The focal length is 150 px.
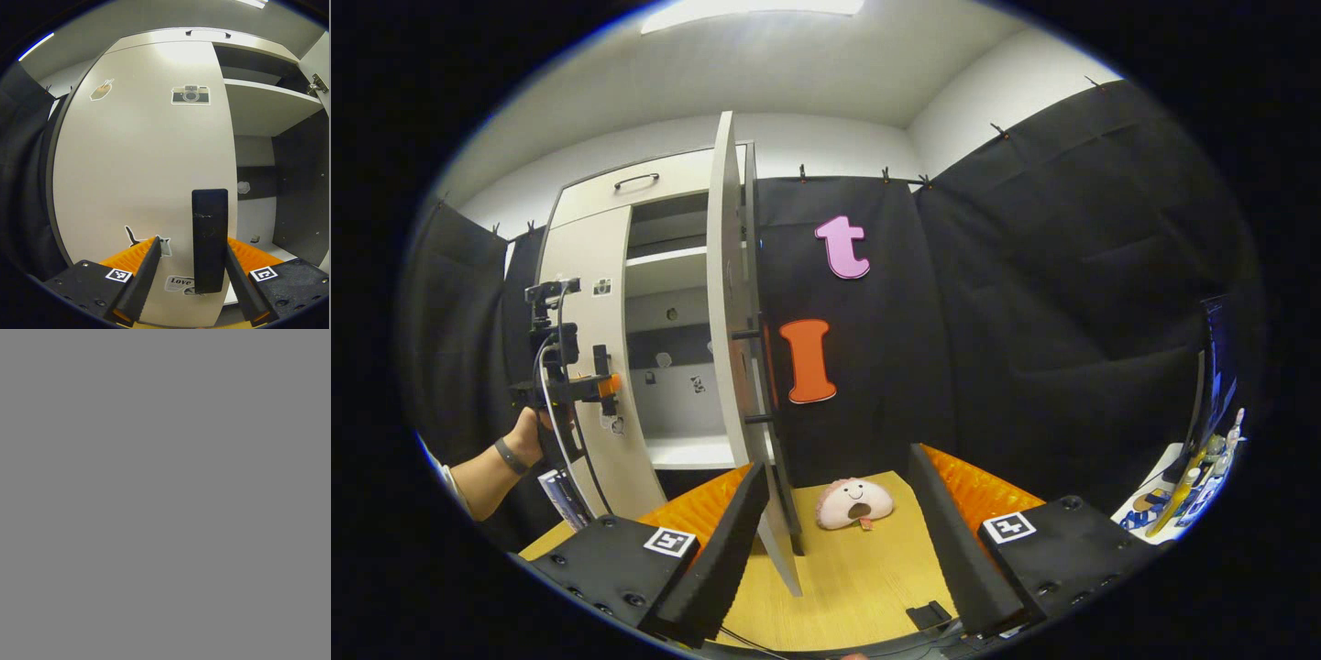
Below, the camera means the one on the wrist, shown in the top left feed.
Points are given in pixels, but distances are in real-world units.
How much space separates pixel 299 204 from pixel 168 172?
0.38 meters

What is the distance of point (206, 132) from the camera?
15.1 centimetres

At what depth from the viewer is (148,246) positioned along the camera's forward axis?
0.413 feet

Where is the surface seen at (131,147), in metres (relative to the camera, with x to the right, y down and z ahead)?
(-0.038, -0.021, 0.162)

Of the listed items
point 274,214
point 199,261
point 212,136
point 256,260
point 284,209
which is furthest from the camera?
point 274,214

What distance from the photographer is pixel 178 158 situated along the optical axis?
15.1 centimetres

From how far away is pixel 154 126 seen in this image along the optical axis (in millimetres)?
162

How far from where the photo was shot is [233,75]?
0.30m

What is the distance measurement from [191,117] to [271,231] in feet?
1.83

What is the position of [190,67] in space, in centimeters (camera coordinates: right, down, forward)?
(3.1, -16.8, 17.4)

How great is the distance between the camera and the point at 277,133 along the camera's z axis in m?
0.35

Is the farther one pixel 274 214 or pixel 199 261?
pixel 274 214

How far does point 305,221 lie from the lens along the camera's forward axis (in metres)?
0.21

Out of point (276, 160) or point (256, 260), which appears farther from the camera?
point (276, 160)

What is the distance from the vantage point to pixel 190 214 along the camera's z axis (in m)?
0.14

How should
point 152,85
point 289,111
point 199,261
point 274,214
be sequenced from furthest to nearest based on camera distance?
1. point 274,214
2. point 289,111
3. point 152,85
4. point 199,261

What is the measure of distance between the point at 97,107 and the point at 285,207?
1.817ft

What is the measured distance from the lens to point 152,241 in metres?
0.13

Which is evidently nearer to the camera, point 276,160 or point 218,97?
point 218,97

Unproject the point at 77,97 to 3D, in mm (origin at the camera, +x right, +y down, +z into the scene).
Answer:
(-161, -132, 200)

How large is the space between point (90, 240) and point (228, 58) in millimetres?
483

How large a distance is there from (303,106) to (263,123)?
0.14m

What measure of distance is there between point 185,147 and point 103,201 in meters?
0.12
